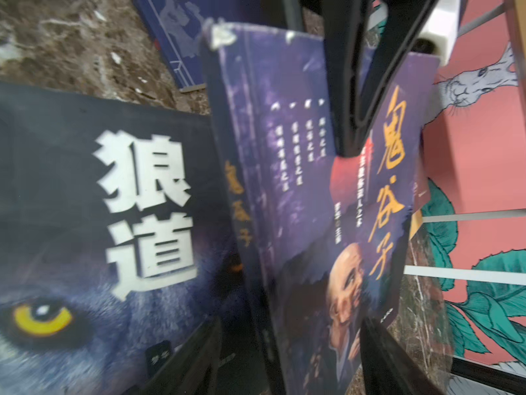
Shifting my gaze from the purple book at (x=321, y=210) to the navy book at (x=108, y=264) in this shot, do my eyes move left or right?
Left.
Were the purple book at (x=321, y=210) and the navy book at (x=108, y=264) swapped, would the camera then see the navy book at (x=108, y=264) to the left or right of the purple book at (x=321, y=210)?
Right.
